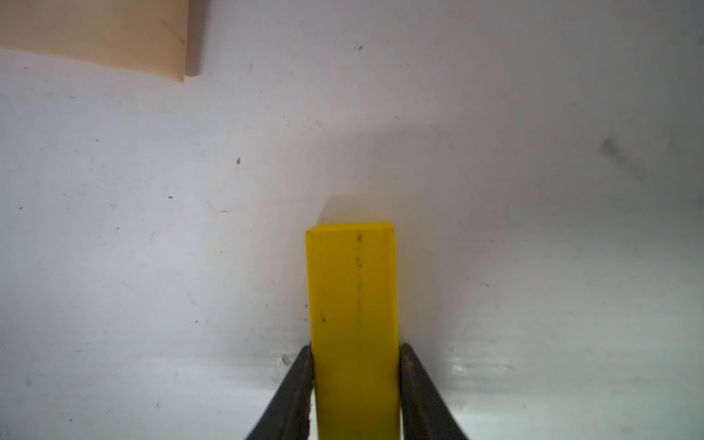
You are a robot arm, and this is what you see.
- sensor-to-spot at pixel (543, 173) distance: 8.3cm
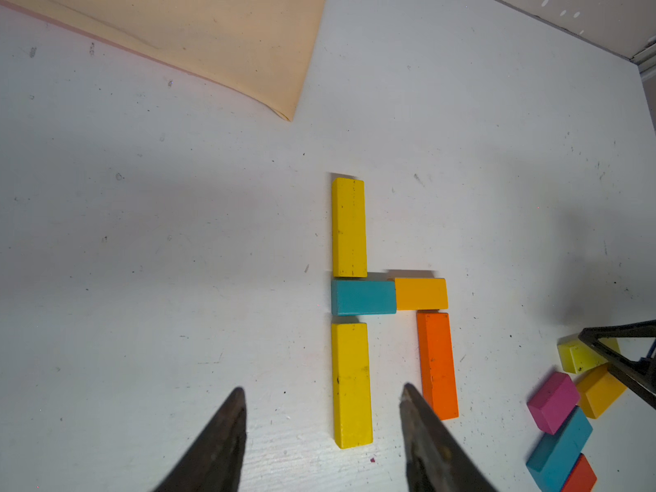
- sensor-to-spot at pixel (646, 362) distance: 26.5cm
